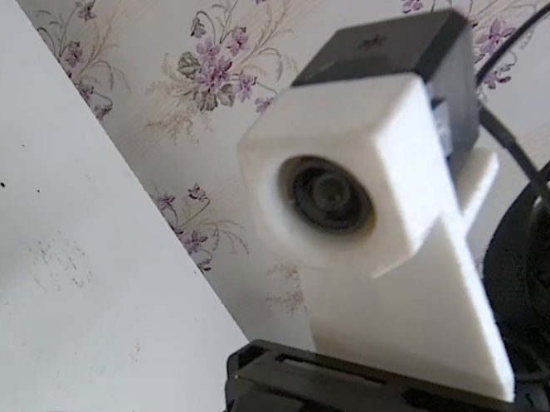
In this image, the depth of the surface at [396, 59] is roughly 0.120 m.
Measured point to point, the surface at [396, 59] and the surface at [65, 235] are 0.373 m apart.
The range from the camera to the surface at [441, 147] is 0.119 m.
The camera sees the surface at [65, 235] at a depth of 0.436 m.
